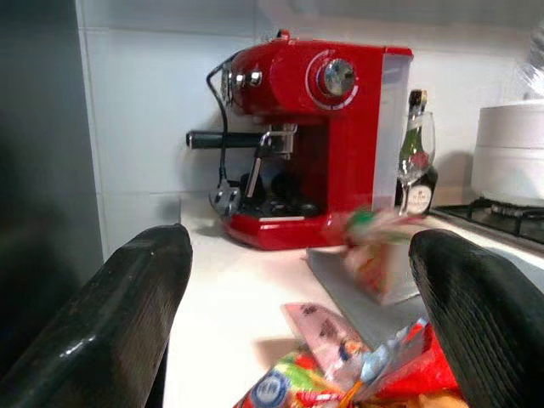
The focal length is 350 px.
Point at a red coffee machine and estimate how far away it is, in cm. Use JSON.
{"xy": [329, 99], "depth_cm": 44.4}
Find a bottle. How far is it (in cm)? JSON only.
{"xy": [422, 189], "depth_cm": 62.4}
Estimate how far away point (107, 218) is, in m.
0.612
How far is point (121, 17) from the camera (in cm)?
55.4
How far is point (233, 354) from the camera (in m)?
0.246
